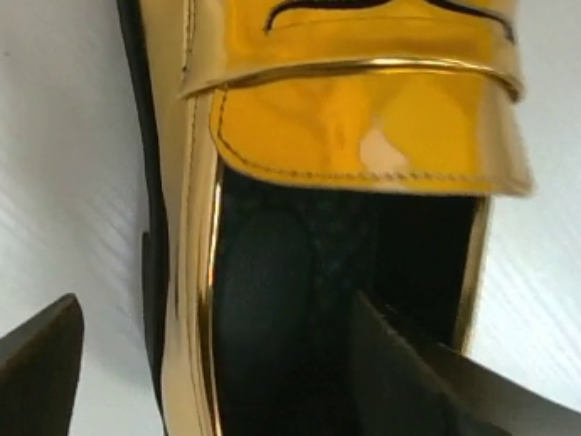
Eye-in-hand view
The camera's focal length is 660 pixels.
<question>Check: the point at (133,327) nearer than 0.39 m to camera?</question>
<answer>Yes.</answer>
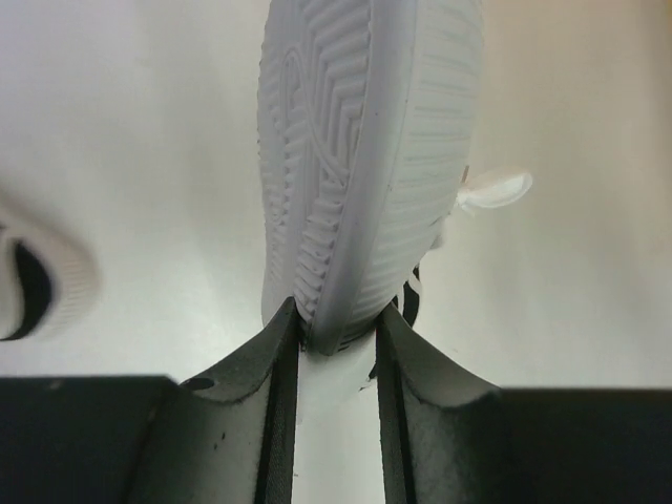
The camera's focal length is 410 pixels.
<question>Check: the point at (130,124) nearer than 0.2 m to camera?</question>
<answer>No.</answer>
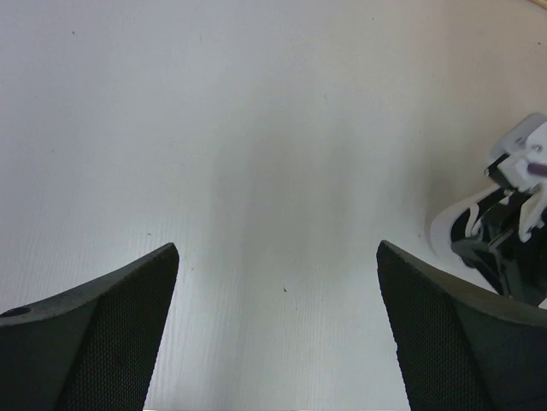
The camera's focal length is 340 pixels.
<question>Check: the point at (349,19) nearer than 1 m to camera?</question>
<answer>Yes.</answer>
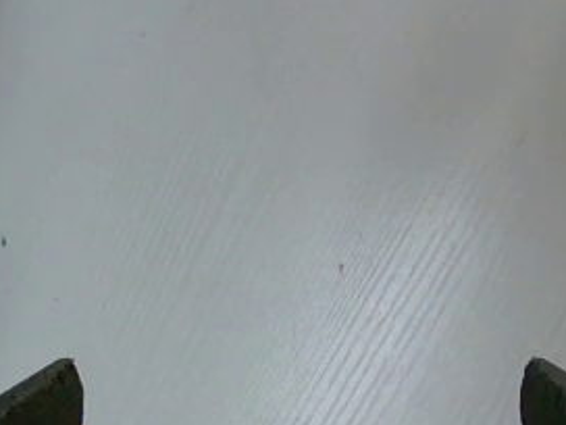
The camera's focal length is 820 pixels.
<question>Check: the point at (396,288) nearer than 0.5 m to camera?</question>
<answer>Yes.</answer>
